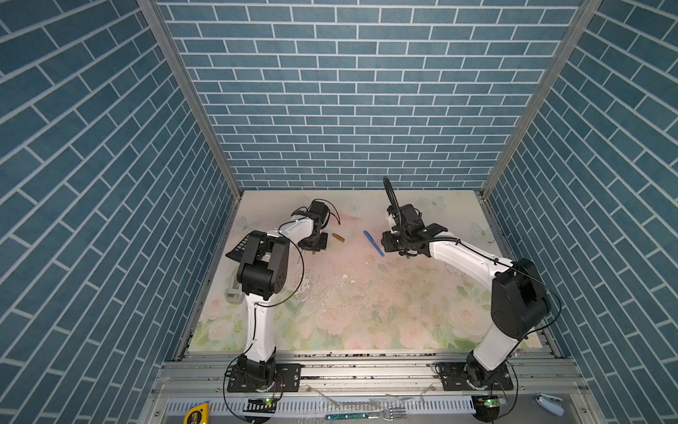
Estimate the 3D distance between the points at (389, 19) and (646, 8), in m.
0.594
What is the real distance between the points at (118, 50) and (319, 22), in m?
0.511
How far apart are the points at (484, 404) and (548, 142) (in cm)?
84.3
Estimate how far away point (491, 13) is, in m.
0.737
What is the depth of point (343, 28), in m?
0.757
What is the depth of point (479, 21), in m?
0.755
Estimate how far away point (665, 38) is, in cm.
55.3
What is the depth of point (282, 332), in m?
0.841
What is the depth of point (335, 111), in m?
0.956
